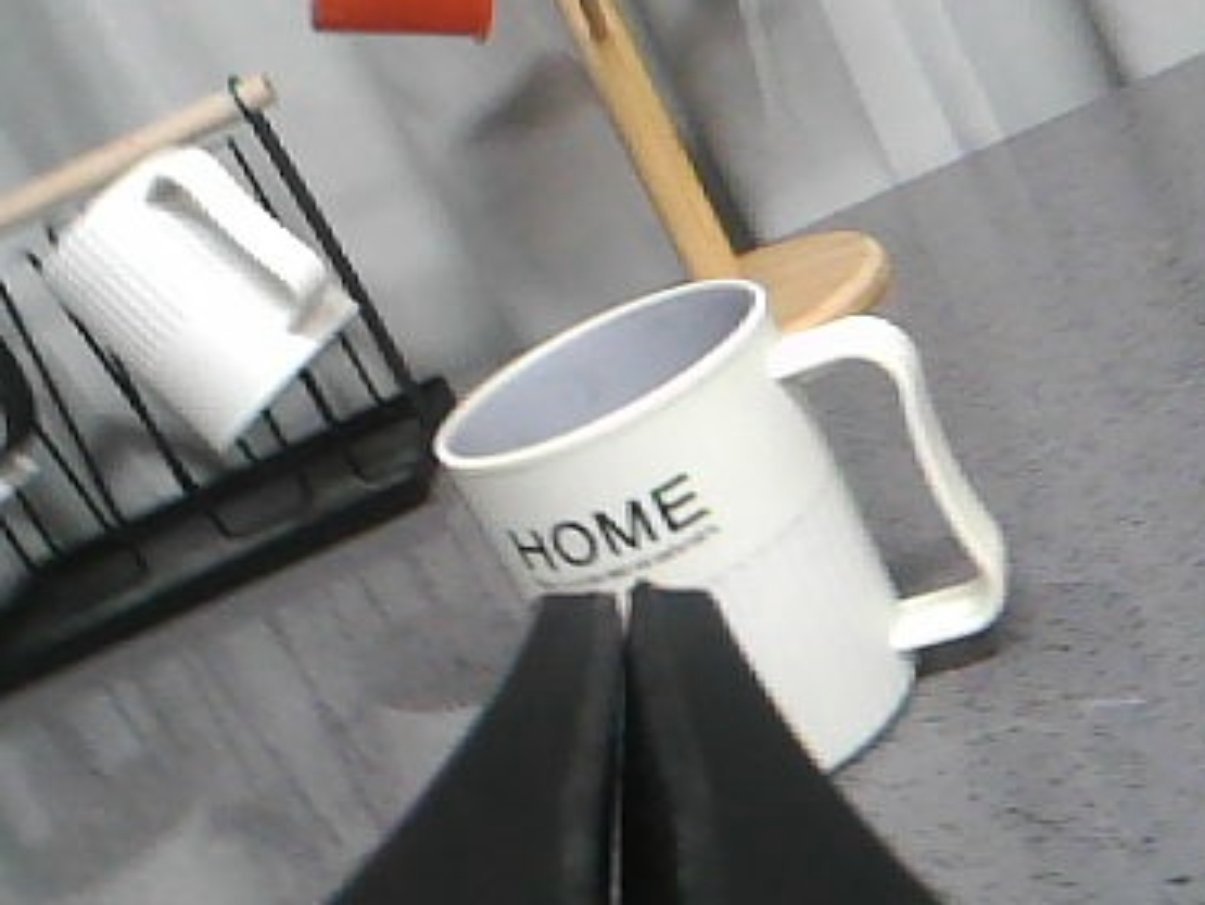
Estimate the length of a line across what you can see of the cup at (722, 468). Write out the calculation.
Actual span: about 11.6 cm
Endpoints: (582, 324), (913, 665)
Span in pixels = sqrt((913 - 582)^2 + (665 - 324)^2) = 475 px
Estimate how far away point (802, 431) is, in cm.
35.1
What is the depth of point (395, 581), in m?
0.575
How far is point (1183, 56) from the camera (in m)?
0.734
